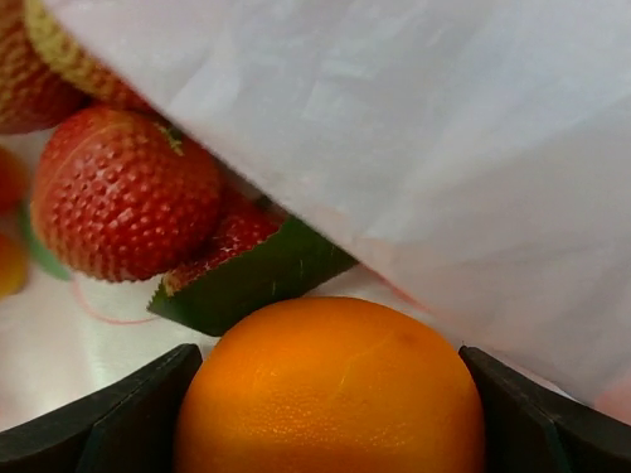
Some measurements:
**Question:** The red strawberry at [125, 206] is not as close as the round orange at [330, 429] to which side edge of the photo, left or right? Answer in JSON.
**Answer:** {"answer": "right"}

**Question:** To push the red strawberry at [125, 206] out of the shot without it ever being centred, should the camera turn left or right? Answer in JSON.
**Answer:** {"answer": "right"}

